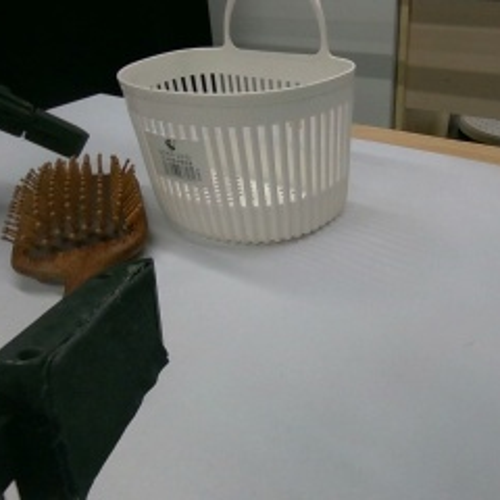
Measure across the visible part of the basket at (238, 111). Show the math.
Real size ~ 14.0 cm
Edges: (145, 156), (353, 90)
Size in the image = sqrt((353 - 145)**2 + (156 - 90)**2) = 218 px
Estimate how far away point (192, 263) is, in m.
0.289
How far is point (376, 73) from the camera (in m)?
1.478
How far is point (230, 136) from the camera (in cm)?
25.6
